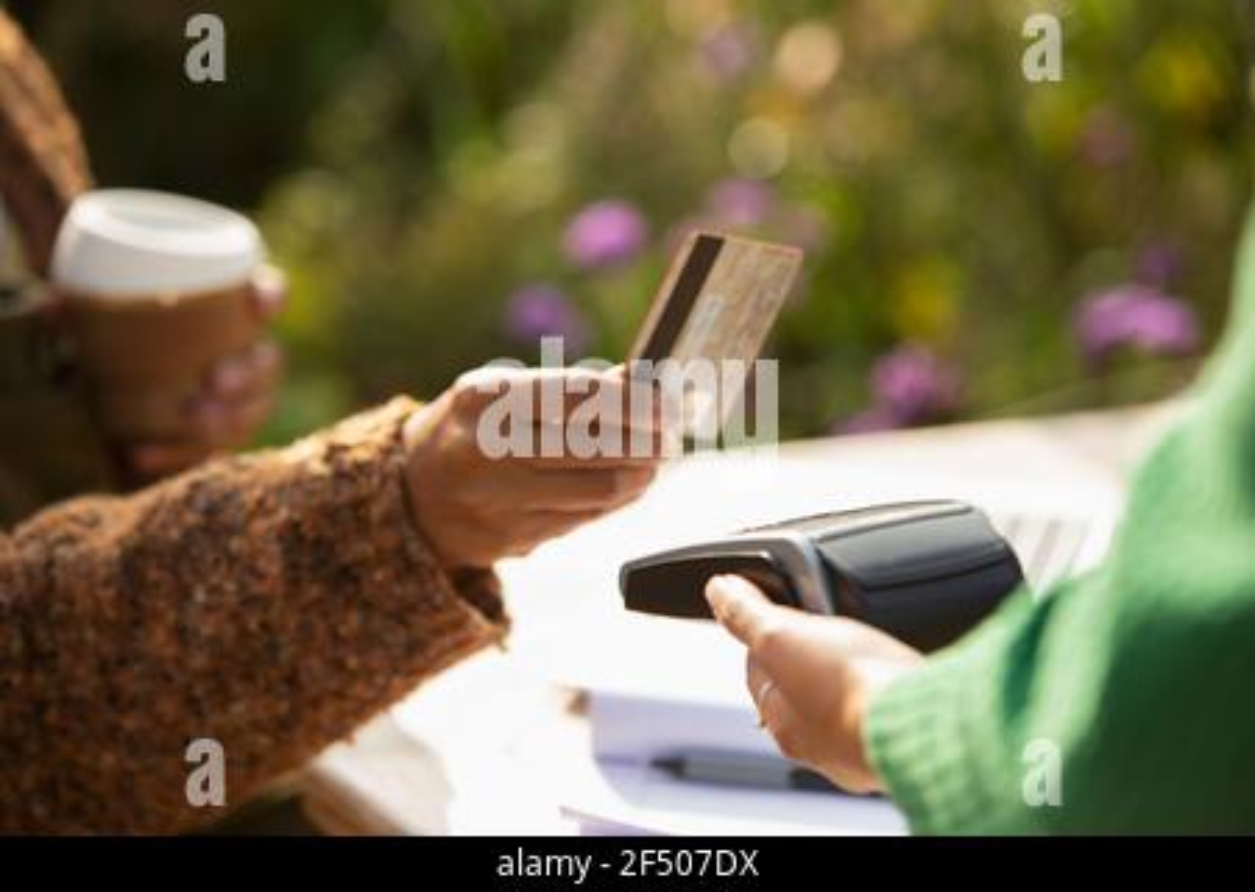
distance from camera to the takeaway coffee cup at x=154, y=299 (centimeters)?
138.5 cm
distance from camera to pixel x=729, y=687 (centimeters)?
117.6 cm
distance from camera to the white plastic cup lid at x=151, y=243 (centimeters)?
137.5 cm
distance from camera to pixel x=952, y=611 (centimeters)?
99.0 cm
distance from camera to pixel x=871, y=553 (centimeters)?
98.3 cm
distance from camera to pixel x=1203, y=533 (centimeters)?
83.0 cm
